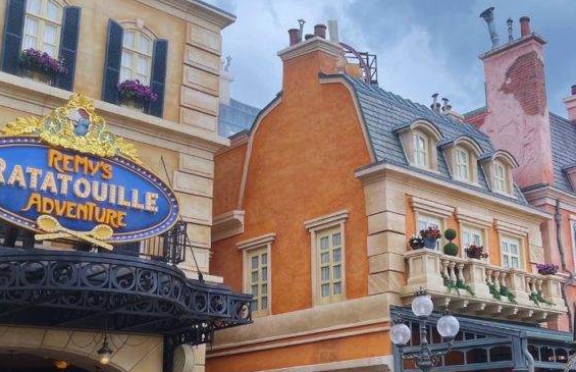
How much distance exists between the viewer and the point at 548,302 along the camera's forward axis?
73.7 feet

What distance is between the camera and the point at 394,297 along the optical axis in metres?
19.2

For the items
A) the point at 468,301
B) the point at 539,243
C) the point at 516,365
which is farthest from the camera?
the point at 539,243

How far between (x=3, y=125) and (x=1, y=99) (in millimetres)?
555

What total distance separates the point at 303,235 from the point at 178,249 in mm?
5909

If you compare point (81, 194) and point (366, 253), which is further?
point (366, 253)

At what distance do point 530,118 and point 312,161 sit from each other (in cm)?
850

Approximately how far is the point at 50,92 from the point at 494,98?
16.7 m

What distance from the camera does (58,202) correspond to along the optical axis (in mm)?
14988

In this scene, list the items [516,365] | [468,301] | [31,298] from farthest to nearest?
[468,301]
[516,365]
[31,298]

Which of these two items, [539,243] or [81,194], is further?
[539,243]

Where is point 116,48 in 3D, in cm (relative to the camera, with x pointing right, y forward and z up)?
(-387, 1817, 313)

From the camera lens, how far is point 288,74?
2464 centimetres

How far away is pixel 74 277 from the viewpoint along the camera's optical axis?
13314 mm

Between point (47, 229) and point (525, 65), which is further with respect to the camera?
point (525, 65)

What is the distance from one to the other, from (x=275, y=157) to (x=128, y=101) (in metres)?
7.04

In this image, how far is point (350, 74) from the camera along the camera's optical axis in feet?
82.4

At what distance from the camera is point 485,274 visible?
2110 cm

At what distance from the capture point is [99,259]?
13462mm

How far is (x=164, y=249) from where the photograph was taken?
1671 cm

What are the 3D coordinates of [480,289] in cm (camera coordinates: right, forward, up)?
(527, 2044, -285)

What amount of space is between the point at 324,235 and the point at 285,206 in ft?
6.52

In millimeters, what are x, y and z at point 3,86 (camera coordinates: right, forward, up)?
(-5623, 16064, 1971)
